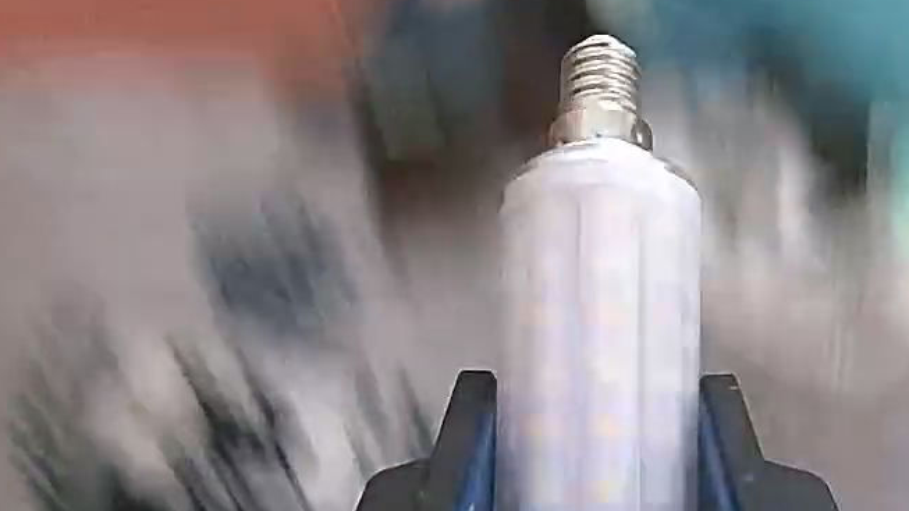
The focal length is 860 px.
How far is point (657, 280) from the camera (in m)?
0.114
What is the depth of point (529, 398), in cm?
10.8
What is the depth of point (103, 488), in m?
0.200
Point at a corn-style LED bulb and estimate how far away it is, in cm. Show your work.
Pixel: (597, 222)
Opposite edges: (503, 353), (698, 360)
Size in the image = sqrt((698 - 503)**2 + (360 - 353)**2) = 195 px
Physical size ~ 2.6 cm
Depth = focal length * physical size / size in the image = 860 * 2.6 / 195 = 11.5 cm
